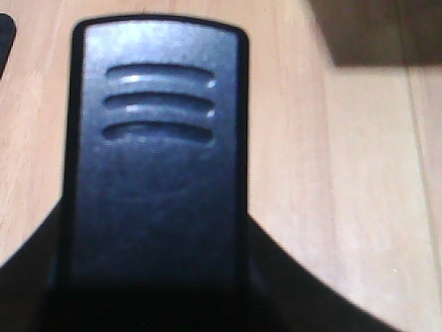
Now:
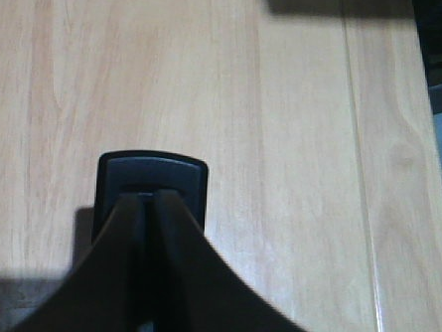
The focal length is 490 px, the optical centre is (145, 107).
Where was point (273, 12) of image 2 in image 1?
[337, 64]
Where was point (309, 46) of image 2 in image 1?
[374, 94]
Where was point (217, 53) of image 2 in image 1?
[287, 104]
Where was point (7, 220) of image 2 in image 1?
hidden
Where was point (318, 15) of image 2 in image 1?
[381, 66]
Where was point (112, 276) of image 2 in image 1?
on the gripper
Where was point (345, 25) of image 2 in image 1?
[408, 73]
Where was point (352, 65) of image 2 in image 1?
[416, 109]
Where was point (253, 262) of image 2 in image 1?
hidden
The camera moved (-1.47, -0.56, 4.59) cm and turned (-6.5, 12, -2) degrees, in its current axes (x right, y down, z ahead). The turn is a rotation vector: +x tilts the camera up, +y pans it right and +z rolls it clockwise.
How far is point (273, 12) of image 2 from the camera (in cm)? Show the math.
Same point in image 1: (337, 64)
Lens distortion: small
Without the rotation = (337, 64) rotated by (6.5, -12, 2) degrees = (230, 16)
Parallax in x = 230 - 273 = -43 px
Pixels from centre = 230 - 145 = 85 px
Depth = (focal length · move right - pixels from centre · move ahead) / parallax = (490 · (-1.47) - 85 · 4.59) / (-43) = (-720.3 - 390.15) / (-43) = -1110.45 / (-43) = 25.8 cm
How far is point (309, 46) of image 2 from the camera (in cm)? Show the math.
Same point in image 1: (374, 94)
Lens distortion: small
Without the rotation = (374, 94) rotated by (6.5, -12, 2) degrees = (261, 47)
Parallax in x = 261 - 309 = -48 px
Pixels from centre = 261 - 145 = 116 px
Depth = (focal length · move right - pixels from centre · move ahead) / parallax = (490 · (-1.47) - 116 · 4.59) / (-48) = (-720.3 - 532.44) / (-48) = -1252.74 / (-48) = 26.1 cm
